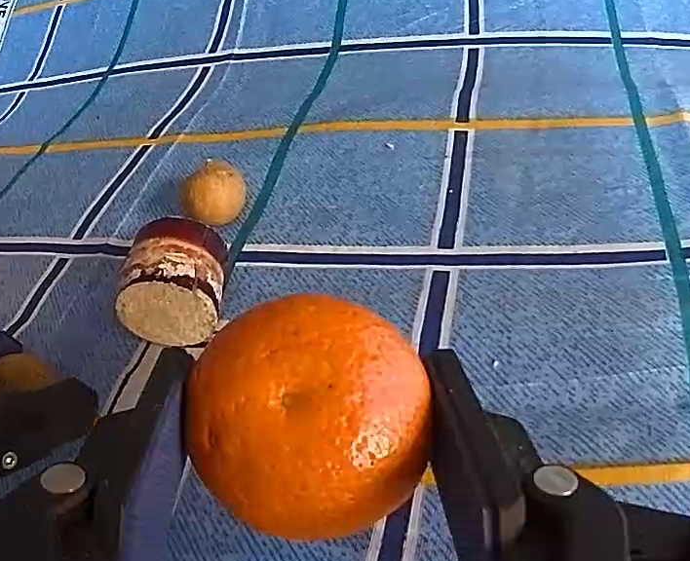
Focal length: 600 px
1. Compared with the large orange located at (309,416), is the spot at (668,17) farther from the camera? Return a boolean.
true
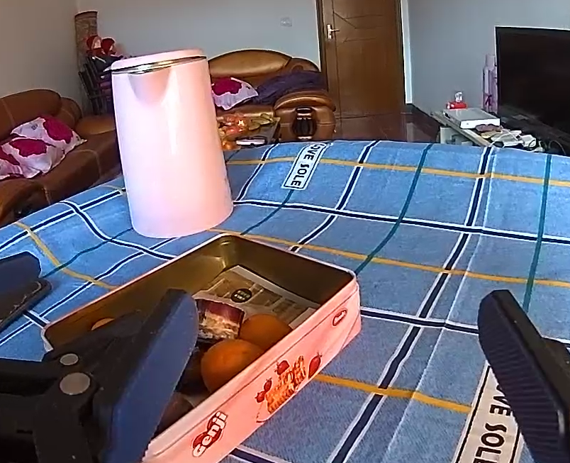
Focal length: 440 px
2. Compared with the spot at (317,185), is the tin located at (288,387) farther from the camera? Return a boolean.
false
